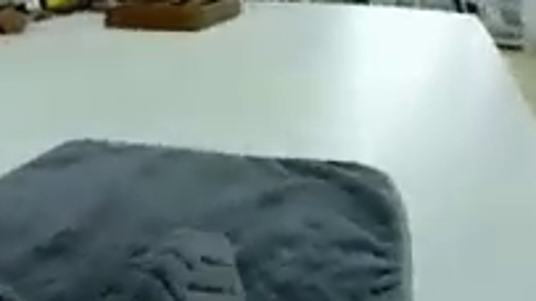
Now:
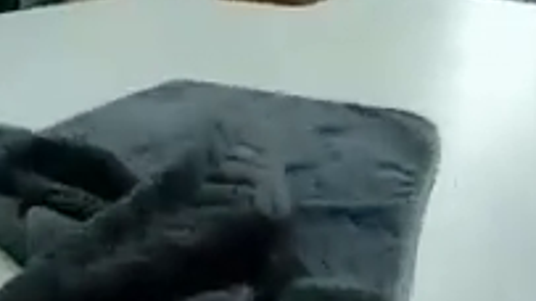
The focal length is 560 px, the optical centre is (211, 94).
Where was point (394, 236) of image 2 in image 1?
out of view
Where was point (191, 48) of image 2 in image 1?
[84, 94]
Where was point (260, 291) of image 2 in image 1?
out of view
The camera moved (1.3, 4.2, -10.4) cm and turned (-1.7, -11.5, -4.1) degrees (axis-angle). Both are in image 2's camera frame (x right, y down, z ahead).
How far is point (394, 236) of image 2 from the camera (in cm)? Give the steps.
Same point in image 1: out of view, so can't triangulate
Depth by eye: about 33.4 cm
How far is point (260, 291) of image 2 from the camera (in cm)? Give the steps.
Same point in image 1: out of view, so can't triangulate
Depth by eye: about 26.9 cm
